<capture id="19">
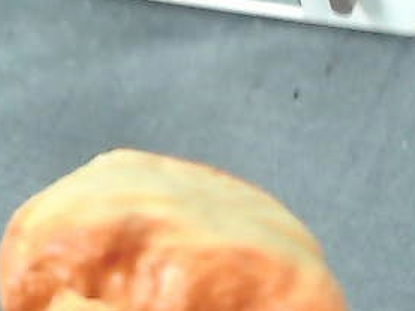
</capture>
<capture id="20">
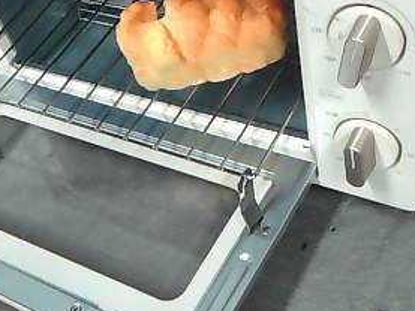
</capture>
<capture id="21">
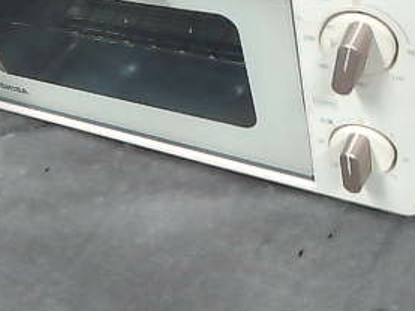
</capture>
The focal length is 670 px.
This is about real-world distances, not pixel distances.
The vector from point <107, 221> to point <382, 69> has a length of 233 millimetres.
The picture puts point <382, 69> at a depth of 327 millimetres.
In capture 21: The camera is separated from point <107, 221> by 478 millimetres.
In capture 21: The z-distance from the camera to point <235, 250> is 443 millimetres.
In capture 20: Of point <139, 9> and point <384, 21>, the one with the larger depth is point <139, 9>.
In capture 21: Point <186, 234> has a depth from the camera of 459 millimetres.
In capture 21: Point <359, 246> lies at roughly 429 millimetres from the camera.
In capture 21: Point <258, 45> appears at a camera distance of 359 millimetres.
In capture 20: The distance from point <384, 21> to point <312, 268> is 173 millimetres.
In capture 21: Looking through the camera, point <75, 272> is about 454 millimetres away.
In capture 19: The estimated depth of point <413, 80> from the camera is 367 millimetres.
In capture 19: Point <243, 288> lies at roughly 78 millimetres from the camera.
